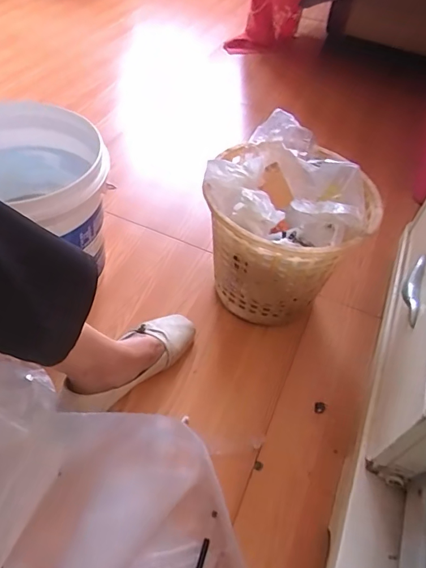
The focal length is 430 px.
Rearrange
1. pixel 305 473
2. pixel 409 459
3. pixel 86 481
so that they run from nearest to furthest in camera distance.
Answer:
pixel 409 459
pixel 86 481
pixel 305 473

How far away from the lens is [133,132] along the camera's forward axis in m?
1.862

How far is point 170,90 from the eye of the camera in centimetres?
172.9

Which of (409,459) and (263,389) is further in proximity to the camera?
(263,389)

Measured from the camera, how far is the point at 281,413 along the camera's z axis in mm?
689

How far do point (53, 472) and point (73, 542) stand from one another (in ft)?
0.299

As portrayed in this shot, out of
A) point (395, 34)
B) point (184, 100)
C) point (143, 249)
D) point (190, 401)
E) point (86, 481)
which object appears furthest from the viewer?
point (184, 100)

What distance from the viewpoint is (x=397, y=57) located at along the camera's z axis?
1383 mm

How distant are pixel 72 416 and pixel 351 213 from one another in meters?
0.455

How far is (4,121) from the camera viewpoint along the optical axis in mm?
707

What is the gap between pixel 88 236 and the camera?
26.40 inches

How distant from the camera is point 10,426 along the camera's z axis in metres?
0.537

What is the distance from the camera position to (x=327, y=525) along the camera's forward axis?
582 millimetres

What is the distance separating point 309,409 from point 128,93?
161.3 centimetres

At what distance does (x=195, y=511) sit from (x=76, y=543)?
15.1cm

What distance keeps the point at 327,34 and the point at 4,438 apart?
1582mm

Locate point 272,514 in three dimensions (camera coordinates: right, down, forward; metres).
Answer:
(0.081, 0.316, 0.610)

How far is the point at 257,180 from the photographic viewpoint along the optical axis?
69.5cm

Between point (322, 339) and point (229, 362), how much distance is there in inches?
6.47

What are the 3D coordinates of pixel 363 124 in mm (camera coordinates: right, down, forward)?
(453, -481, 1315)

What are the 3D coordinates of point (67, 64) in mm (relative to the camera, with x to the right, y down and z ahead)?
(-471, -708, 1363)

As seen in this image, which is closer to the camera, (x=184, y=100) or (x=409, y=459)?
(x=409, y=459)

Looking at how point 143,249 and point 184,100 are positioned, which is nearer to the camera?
point 143,249
